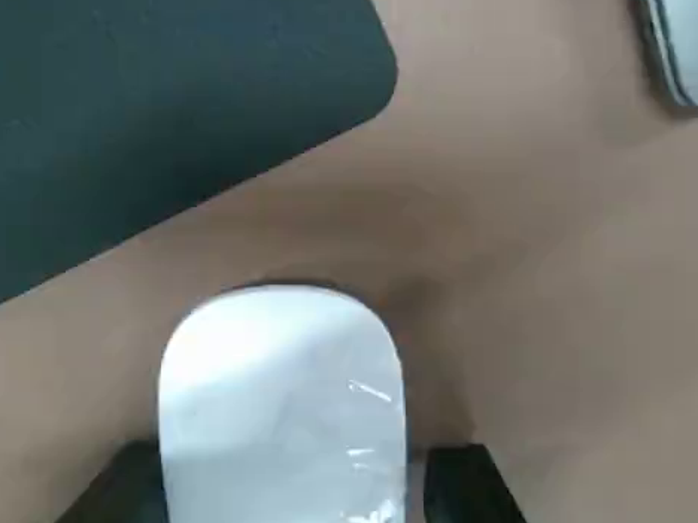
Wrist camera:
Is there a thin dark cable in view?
no
